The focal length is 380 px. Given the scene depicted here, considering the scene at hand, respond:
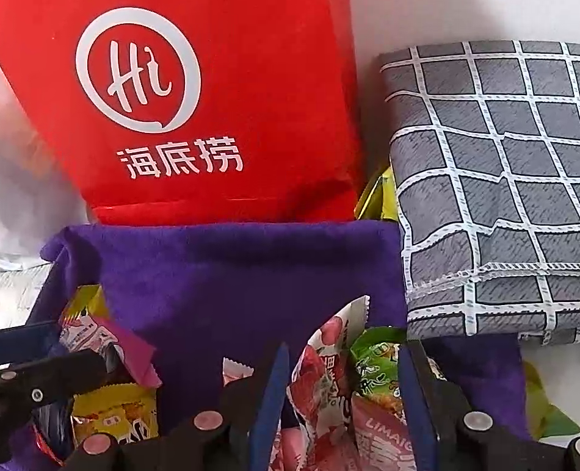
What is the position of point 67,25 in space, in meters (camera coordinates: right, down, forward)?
(-0.129, -0.117, 0.160)

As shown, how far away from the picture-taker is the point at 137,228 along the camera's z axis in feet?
0.915

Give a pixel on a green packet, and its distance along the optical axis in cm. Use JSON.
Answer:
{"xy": [378, 364], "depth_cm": 15.6}

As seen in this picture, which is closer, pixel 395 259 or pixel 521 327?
pixel 521 327

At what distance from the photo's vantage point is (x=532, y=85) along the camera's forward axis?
224mm

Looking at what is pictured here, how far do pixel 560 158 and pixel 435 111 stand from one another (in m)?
0.092

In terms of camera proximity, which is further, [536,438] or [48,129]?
[48,129]

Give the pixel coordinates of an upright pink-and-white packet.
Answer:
[329,388]

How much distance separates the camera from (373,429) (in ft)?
0.392

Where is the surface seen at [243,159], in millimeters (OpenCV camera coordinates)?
(-28, -46, 224)

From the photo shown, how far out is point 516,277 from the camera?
0.525ft

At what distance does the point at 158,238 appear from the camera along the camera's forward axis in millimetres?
276

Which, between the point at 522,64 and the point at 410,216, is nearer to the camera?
the point at 410,216

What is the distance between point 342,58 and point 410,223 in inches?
3.90

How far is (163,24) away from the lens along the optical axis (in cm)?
16.0

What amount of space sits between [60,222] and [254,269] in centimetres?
19.7

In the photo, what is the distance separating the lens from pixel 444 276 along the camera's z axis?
0.168 m

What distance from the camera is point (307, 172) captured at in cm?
22.7

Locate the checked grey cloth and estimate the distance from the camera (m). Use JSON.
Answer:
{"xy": [568, 181], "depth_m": 0.187}

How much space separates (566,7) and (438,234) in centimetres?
23.1
